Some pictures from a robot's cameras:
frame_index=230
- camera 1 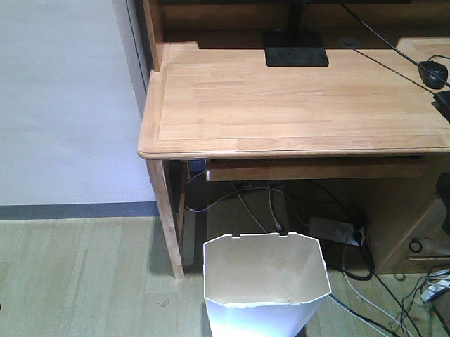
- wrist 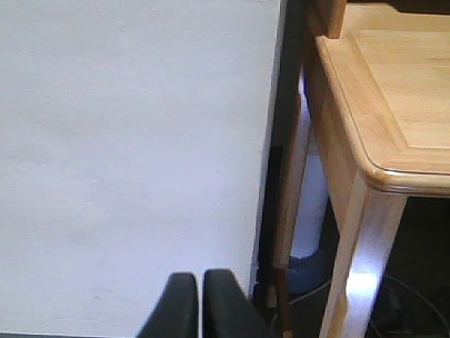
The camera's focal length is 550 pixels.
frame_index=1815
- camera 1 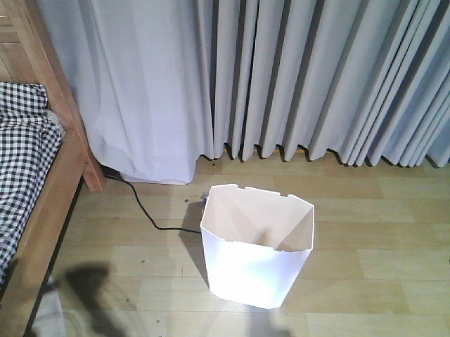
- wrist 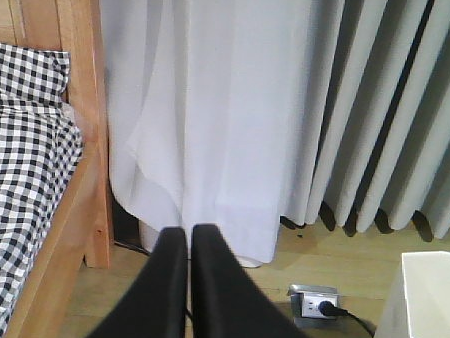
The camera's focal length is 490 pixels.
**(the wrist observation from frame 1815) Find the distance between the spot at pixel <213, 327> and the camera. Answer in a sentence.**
I'd say 7.8cm.

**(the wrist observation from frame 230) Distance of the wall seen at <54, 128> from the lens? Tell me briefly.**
Maybe 80.2cm.

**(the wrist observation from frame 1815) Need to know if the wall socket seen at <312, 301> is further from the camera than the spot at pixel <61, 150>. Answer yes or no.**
Yes.

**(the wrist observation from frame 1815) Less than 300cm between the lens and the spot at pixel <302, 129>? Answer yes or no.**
Yes.

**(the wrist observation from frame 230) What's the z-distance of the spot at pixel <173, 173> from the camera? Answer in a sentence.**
Its depth is about 84.8cm.

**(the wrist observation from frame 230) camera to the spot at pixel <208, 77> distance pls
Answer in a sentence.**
It's about 75.5cm away.

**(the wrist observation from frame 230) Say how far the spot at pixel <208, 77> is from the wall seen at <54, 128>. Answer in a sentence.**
They're about 24.2cm apart.

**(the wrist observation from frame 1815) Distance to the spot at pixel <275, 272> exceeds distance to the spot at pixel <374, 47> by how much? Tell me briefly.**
17.6cm behind.

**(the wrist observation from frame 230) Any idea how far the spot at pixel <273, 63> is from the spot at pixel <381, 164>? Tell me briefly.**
approx 29.0cm

